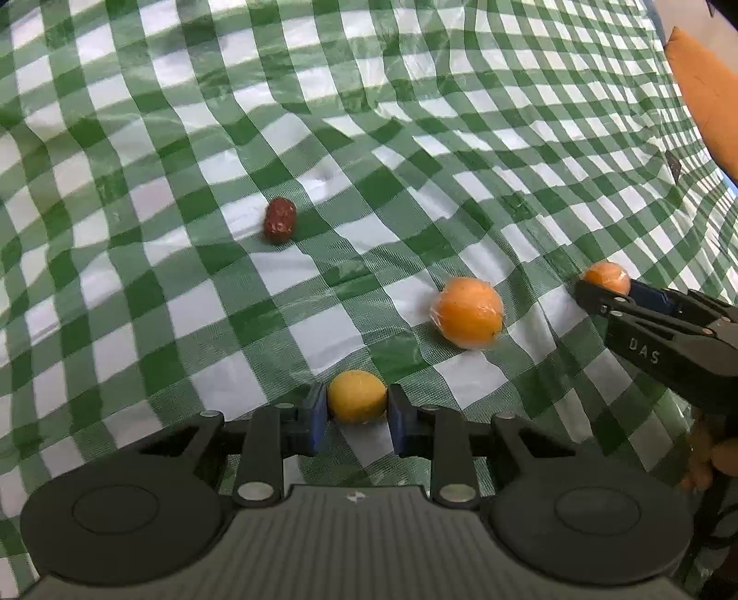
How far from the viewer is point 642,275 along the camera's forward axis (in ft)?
0.754

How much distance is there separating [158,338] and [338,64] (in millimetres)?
288

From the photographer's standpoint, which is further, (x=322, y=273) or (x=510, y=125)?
(x=510, y=125)

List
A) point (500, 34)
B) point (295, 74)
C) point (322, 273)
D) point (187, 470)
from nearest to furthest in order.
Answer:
1. point (187, 470)
2. point (322, 273)
3. point (295, 74)
4. point (500, 34)

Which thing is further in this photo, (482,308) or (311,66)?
(311,66)

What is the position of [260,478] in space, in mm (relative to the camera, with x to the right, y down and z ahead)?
(-20, 36, 63)

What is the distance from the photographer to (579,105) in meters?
0.337

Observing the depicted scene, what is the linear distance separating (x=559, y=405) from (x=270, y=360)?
16.6 cm

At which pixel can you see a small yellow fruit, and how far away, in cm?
[356, 400], 13.7 cm

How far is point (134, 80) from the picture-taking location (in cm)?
19.1

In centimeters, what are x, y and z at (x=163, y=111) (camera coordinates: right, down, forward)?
(-15.8, -15.9, 21.1)

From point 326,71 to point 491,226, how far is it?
8.49 inches

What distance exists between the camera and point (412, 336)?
0.619ft

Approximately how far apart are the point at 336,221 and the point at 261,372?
11.2 cm

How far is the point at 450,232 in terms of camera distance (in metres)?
0.221

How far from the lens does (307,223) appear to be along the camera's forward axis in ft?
0.731

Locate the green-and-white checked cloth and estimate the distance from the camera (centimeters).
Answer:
(323, 139), 24.8 centimeters

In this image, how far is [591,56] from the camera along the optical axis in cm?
33.8

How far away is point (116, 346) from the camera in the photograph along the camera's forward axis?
0.170m

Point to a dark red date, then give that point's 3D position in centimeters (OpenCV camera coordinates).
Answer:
(279,219), at (-5.0, -5.6, 21.0)
